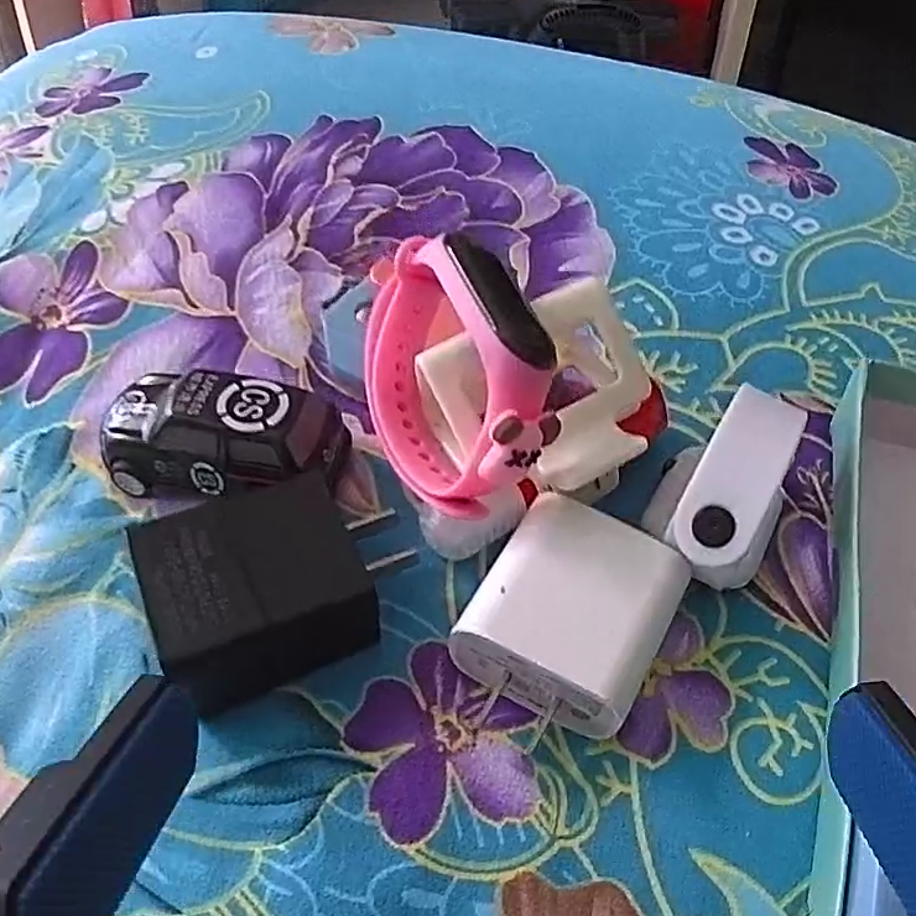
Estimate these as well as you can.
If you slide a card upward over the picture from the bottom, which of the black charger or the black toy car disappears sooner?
The black charger
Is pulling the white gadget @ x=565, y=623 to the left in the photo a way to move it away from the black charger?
No
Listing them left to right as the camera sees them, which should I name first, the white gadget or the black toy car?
The black toy car
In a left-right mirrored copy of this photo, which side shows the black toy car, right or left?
Right
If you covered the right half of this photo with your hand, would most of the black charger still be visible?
Yes
